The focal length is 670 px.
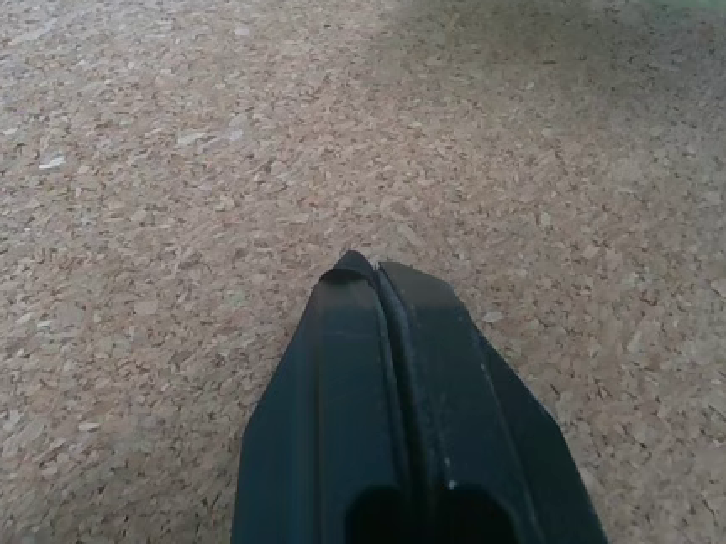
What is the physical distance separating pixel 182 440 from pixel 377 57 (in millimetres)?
93

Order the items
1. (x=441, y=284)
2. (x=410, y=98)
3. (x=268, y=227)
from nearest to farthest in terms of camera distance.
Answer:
(x=441, y=284)
(x=268, y=227)
(x=410, y=98)

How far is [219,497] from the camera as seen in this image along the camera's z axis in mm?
88

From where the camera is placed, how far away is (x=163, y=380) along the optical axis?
0.096m

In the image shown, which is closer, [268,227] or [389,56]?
[268,227]

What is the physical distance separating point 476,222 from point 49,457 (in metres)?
0.078

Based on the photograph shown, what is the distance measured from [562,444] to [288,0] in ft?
0.410

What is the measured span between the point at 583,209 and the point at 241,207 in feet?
0.207

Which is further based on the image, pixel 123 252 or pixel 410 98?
pixel 410 98

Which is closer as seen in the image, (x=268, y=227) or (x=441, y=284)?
(x=441, y=284)

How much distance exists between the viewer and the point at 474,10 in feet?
0.524

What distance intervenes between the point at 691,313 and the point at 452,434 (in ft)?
0.225

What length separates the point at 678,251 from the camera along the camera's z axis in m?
0.122

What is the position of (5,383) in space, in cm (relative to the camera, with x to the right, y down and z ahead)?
(-5.1, 1.6, 9.3)

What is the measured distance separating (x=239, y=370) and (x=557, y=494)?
50 mm

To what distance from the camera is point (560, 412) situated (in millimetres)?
101

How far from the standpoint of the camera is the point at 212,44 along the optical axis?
14.2 centimetres

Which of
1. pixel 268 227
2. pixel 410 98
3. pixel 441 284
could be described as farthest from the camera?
pixel 410 98

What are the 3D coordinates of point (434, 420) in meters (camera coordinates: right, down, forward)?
(0.007, 0.014, 0.065)

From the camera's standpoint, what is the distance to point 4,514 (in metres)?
0.083

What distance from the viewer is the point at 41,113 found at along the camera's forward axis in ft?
0.408

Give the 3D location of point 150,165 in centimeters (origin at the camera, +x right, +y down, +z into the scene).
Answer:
(-3.9, -2.0, 12.0)

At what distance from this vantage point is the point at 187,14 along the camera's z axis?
14.8 centimetres
